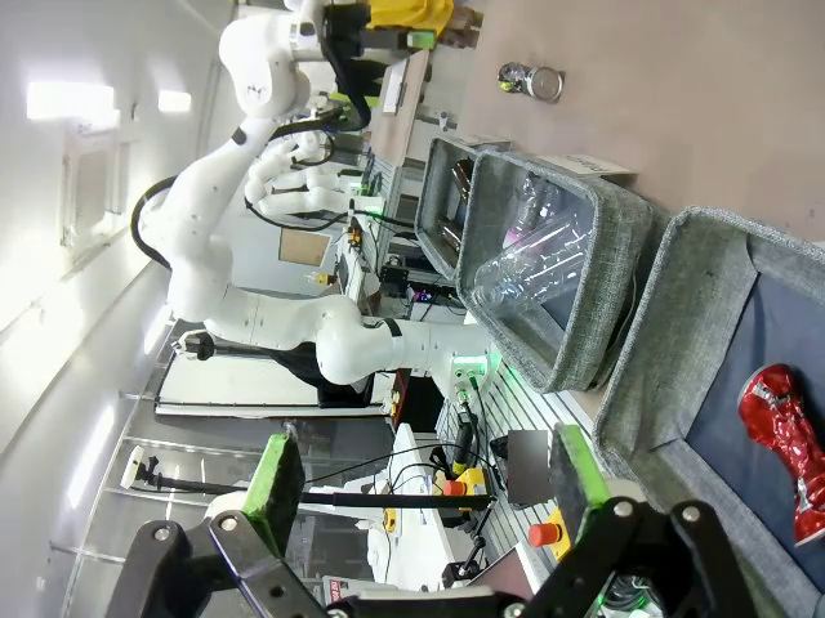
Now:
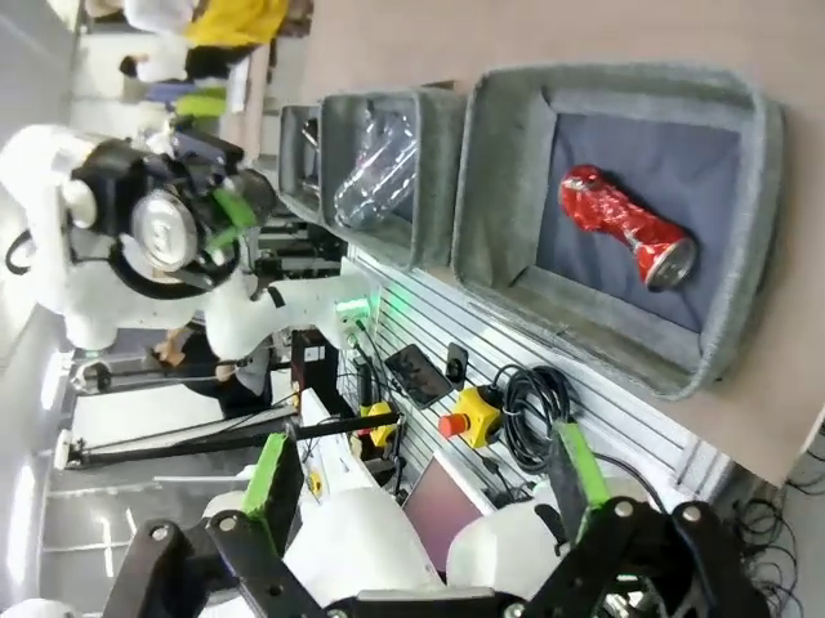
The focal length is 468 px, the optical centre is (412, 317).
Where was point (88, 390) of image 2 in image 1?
[187, 356]
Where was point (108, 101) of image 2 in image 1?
hidden
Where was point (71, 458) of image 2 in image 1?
[140, 477]
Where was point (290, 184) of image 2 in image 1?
[430, 223]
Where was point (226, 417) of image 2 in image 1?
[321, 405]
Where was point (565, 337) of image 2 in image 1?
hidden
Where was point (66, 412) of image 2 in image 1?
[162, 362]
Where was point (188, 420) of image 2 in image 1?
[284, 399]
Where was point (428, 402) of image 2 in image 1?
[523, 505]
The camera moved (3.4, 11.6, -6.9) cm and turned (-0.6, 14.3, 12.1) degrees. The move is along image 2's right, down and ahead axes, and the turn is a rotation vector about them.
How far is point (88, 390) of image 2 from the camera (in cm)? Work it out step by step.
Same point in image 1: (187, 356)
Lens distortion: too large to triangulate
Depth ≈ 214.3 cm
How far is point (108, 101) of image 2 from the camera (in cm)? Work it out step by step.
Same point in image 1: hidden, so can't triangulate
Depth ≈ 413.5 cm
